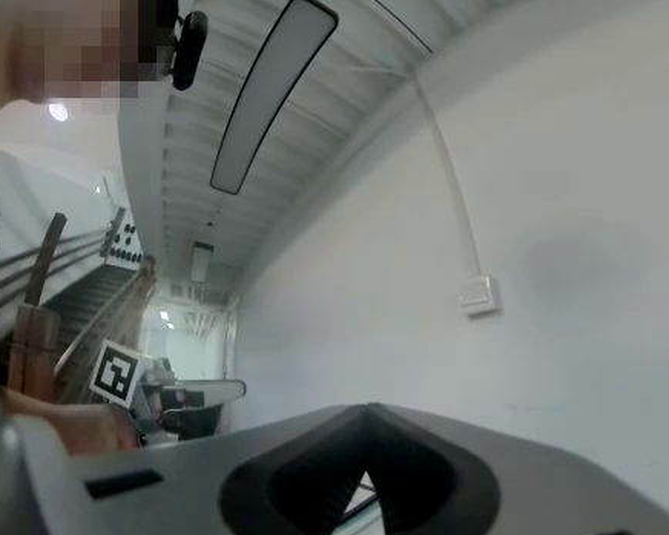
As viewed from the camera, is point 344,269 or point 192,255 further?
point 192,255

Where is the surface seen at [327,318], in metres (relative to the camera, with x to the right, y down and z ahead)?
(-0.036, 0.243, 1.098)

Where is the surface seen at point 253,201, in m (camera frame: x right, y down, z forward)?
(-0.764, -0.626, 2.143)

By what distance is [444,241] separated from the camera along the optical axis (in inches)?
25.32

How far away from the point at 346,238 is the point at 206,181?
1.54m

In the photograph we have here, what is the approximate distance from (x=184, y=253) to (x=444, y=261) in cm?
354.5

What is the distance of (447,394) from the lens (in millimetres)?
504

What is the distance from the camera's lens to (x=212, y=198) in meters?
2.10

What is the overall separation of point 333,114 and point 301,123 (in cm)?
22.0

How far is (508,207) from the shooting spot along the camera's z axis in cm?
48.8

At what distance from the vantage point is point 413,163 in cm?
84.4

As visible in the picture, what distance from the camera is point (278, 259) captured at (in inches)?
79.53

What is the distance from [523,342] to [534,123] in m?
0.59

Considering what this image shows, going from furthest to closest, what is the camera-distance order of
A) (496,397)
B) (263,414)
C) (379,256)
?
1. (263,414)
2. (379,256)
3. (496,397)

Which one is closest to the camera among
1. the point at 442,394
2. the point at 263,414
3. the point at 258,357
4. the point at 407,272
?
the point at 442,394

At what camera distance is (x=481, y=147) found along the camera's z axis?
1.945 ft

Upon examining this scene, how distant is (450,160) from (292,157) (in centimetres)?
129.6

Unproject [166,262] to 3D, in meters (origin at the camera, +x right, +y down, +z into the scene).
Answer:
(-2.698, -0.113, 3.368)

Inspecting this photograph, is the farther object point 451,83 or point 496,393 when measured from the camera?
point 451,83

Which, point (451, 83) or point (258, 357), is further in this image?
point (258, 357)

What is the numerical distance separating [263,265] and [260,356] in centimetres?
96.0

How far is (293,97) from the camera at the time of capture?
1247 millimetres

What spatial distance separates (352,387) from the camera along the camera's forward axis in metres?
0.83
